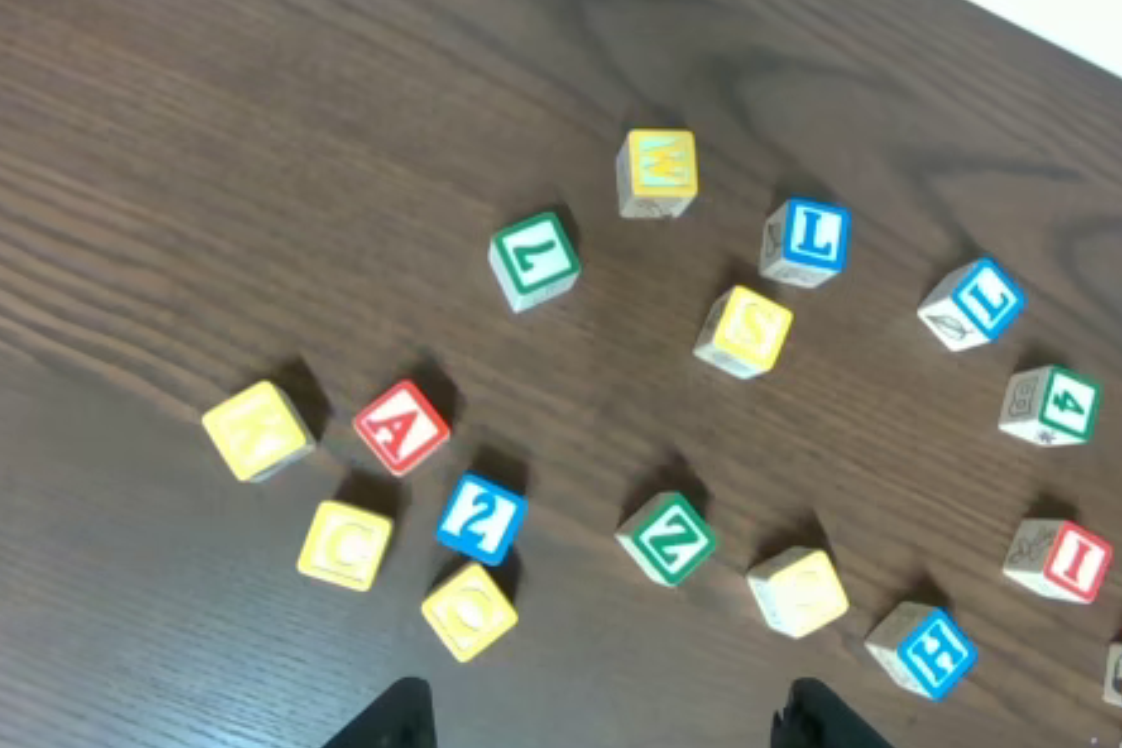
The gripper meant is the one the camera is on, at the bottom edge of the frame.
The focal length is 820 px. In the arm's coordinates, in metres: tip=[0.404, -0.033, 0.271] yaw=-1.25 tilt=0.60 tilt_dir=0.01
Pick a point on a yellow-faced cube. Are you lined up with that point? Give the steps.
Yellow-faced cube: pixel (468, 610)
Spot straight below the gripper: (472, 581)
Error right in the picture ≈ -0.001 m
Error up in the picture ≈ -0.011 m
Picture right, in the arm's axes = (cos(yaw), sin(yaw)) = (cos(-1.25), sin(-1.25)) = (0.315, -0.949)
Picture up, in the arm's axes = (-sin(yaw), cos(yaw)) = (0.949, 0.315)
Move = error right * picture right + error up * picture up = -0.001 * (0.315, -0.949) + (-0.011) * (0.949, 0.315) = (-0.011, -0.003) m
Goal = tip + move = (0.404, -0.033) + (-0.011, -0.003) = (0.393, -0.036) m
Distance to move = sqrt((-0.011)^2 + (-0.003)^2) = 0.011 m
Lined up (within 0.02 m)? 0.011 < 0.02, so yes
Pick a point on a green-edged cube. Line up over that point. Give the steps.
Green-edged cube: pixel (534, 261)
Spot straight below the gripper: (472, 581)
Error right in the picture ≈ 0.024 m
Error up in the picture ≈ 0.134 m
Picture right, in the arm's axes = (cos(yaw), sin(yaw)) = (cos(-1.25), sin(-1.25)) = (0.315, -0.949)
Picture up, in the arm's axes = (-sin(yaw), cos(yaw)) = (0.949, 0.315)
Move = error right * picture right + error up * picture up = 0.024 * (0.315, -0.949) + 0.134 * (0.949, 0.315) = (0.135, 0.019) m
Goal = tip + move = (0.404, -0.033) + (0.135, 0.019) = (0.539, -0.014) m
Distance to move = sqrt(0.135^2 + 0.019^2) = 0.136 m
Lined up already (within 0.02 m)? 0.136 >= 0.02, so no
